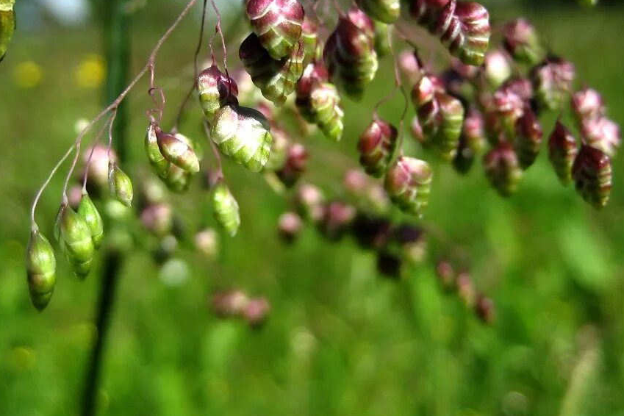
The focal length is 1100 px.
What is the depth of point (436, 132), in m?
0.075
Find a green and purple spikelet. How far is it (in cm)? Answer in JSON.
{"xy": [276, 20], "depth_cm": 6.2}
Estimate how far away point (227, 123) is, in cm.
6.3
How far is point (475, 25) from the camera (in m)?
0.071
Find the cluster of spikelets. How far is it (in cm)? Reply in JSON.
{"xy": [338, 74], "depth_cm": 7.3}
